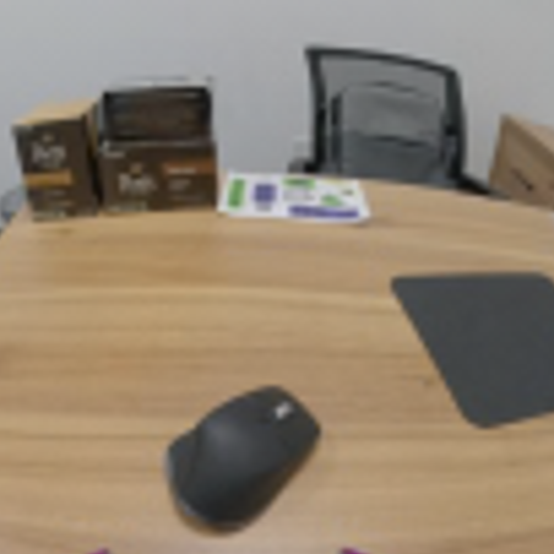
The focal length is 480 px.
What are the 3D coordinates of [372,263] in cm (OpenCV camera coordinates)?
(10.9, -1.9, 54.2)

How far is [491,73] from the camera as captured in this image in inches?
64.37

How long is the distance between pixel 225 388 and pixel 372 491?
143mm

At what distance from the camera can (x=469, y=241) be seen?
24.16 inches

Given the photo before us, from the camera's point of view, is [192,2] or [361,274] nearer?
[361,274]

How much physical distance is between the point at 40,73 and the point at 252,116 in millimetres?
846

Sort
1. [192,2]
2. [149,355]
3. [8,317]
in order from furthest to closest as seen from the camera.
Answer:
1. [192,2]
2. [8,317]
3. [149,355]

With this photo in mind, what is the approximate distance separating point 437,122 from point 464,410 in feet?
2.94

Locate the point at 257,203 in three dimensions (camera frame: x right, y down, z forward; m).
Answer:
(-0.024, -0.101, 0.645)

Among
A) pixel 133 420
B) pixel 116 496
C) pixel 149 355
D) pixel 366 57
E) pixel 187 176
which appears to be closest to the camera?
pixel 116 496

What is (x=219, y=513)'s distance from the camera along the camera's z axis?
0.27m

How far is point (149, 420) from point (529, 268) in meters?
0.52

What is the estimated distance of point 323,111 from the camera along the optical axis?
110.4cm

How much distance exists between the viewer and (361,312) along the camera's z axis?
0.47 m

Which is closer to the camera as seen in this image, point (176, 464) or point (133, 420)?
point (176, 464)

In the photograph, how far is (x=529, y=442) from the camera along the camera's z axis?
0.35 m

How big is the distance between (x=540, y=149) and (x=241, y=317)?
3.920 feet

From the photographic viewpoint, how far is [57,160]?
54.6 centimetres

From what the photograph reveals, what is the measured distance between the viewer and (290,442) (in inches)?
11.87

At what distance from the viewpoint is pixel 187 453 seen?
295 millimetres

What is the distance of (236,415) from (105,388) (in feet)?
0.44

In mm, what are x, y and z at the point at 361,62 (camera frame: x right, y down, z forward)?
(225, -567, 1132)

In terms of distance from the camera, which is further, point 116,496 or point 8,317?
point 8,317
